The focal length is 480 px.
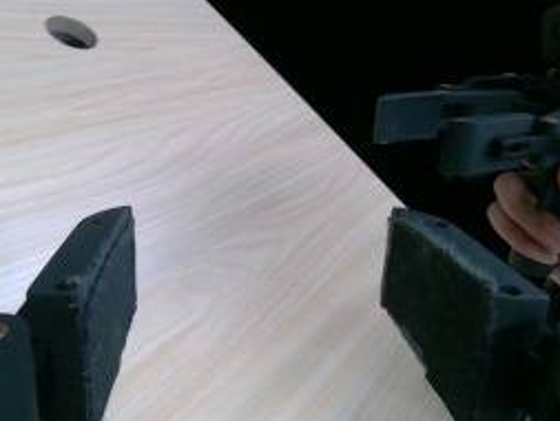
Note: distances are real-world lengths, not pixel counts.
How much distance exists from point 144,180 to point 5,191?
10.7cm

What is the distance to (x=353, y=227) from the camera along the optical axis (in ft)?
1.63

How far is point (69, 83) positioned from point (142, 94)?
0.07 metres

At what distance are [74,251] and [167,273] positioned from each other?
0.26 m

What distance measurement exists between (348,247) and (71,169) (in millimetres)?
262

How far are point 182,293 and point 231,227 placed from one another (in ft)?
0.28

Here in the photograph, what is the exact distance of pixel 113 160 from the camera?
368mm

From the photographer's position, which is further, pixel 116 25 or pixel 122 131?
pixel 116 25

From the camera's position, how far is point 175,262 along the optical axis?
34.1 cm

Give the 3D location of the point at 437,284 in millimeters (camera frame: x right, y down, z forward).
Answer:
(27, 13, 87)

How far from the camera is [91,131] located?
0.37 meters

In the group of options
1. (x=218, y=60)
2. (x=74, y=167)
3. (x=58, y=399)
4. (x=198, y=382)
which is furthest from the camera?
(x=218, y=60)

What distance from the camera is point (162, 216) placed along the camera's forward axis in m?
0.36

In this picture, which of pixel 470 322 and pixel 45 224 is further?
pixel 45 224

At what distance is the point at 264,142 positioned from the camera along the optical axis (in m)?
0.50

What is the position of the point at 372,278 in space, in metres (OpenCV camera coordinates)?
(0.085, 0.063, 0.463)

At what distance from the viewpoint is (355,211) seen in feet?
1.69

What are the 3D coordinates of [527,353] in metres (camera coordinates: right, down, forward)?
(0.036, 0.021, 0.075)

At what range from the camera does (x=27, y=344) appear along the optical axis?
6.0 centimetres

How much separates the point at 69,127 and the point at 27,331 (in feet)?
1.10

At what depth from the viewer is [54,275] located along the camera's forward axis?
70mm

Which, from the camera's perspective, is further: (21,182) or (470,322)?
(21,182)

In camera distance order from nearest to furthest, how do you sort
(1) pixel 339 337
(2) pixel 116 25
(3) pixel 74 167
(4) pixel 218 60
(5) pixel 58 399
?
(5) pixel 58 399 < (3) pixel 74 167 < (1) pixel 339 337 < (2) pixel 116 25 < (4) pixel 218 60
